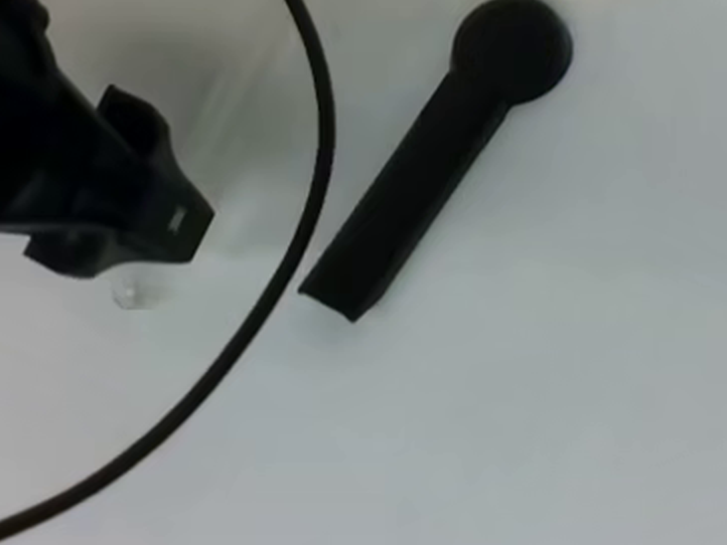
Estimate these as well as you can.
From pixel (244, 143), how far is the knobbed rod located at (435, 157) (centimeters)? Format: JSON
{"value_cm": 7.9}
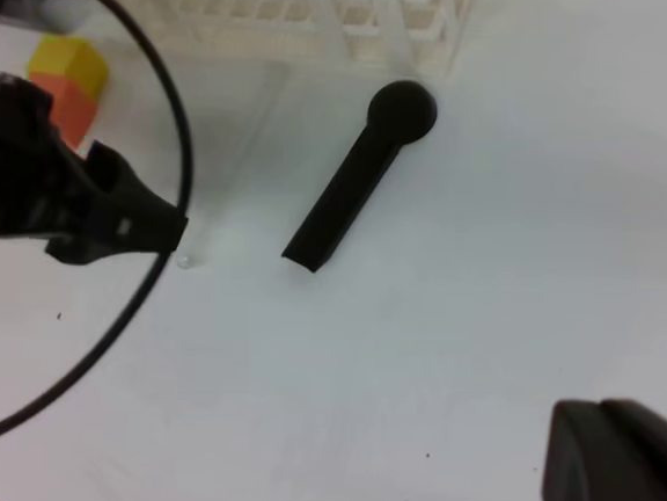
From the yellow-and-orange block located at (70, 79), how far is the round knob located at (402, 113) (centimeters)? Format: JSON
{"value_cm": 21.7}
